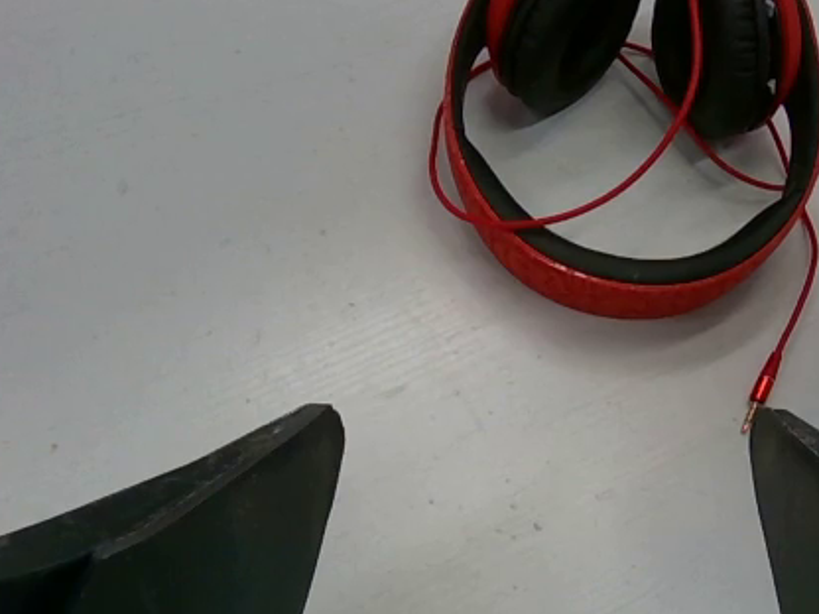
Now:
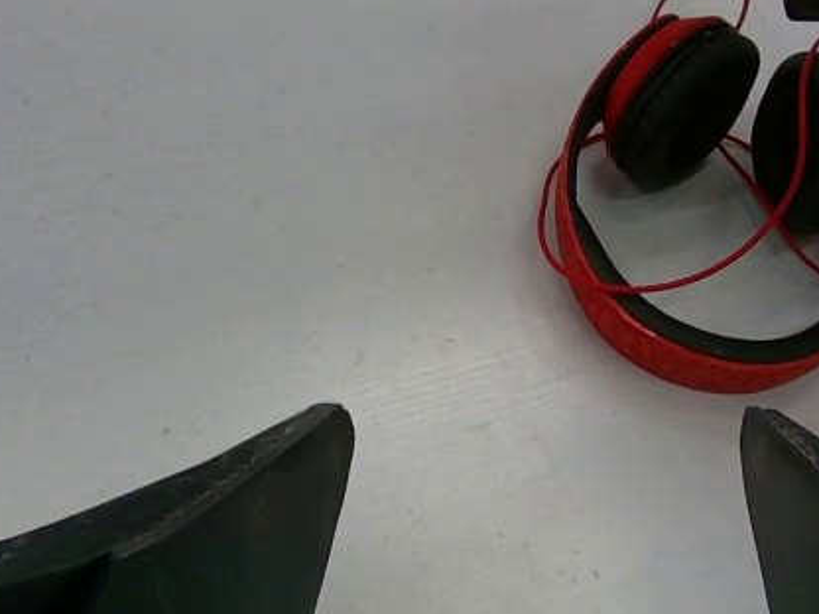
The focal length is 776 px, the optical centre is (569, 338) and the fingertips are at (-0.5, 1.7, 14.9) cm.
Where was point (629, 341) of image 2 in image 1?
[541, 278]
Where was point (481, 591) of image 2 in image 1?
[417, 563]
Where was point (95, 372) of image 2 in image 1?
out of view
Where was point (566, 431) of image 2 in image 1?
[488, 383]
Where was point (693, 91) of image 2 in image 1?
out of view
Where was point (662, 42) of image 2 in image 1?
out of view
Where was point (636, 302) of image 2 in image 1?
[543, 235]
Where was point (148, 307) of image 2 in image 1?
[16, 317]
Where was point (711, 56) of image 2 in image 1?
out of view
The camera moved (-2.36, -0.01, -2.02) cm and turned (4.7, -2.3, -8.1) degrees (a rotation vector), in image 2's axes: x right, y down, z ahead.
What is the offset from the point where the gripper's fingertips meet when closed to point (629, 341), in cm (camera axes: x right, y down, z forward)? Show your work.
In image 1: (541, 278)
Lens distortion: small
Without the rotation = (541, 278) rotated by (-4.7, 2.3, 8.1) degrees = (576, 340)
Parallax in x = 576 - 629 = -53 px
Pixels from centre = 576 - 569 = 7 px
Depth = (focal length * move right - pixels from centre * move ahead) / parallax = (776 * (-2.36) - 7 * (-2.02)) / (-53) = (-1831.36 - (-14.14)) / (-53) = -1817.22 / (-53) = 34.3 cm
Right of the camera = (x - centre x) * depth / focal length = (629 - 569) * 34.3 / 776 = 2.7 cm
Down from the camera = (y - centre y) * depth / focal length = (341 - 338) * 34.3 / 776 = 0.1 cm
From the fingertips = (right, down, depth) - fingertips = (2.7, 0.1, 34.3) - (-0.5, 1.7, 14.9) = (3.2, -1.6, 19.4) cm
Would closing now pinch that exact spot? no
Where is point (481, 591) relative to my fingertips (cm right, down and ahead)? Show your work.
In image 1: (417, 563)
Lens distortion: small
Without the rotation = (417, 563) rotated by (-4.7, 2.3, 8.1) degrees = (410, 609)
Parallax in x = 410 - 481 = -71 px
Pixels from centre = 410 - 569 = -159 px
Depth = (focal length * move right - pixels from centre * move ahead) / parallax = (776 * (-2.36) - (-159) * (-2.02)) / (-71) = (-1831.36 - 321.18) / (-71) = -2152.54 / (-71) = 30.3 cm
Right of the camera = (x - centre x) * depth / focal length = (481 - 569) * 30.3 / 776 = -3.4 cm
Down from the camera = (y - centre y) * depth / focal length = (591 - 338) * 30.3 / 776 = 9.9 cm
From the fingertips = (right, down, depth) - fingertips = (-3.4, 9.9, 30.3) - (-0.5, 1.7, 14.9) = (-2.9, 8.2, 15.4) cm
Would closing now pinch that exact spot? no
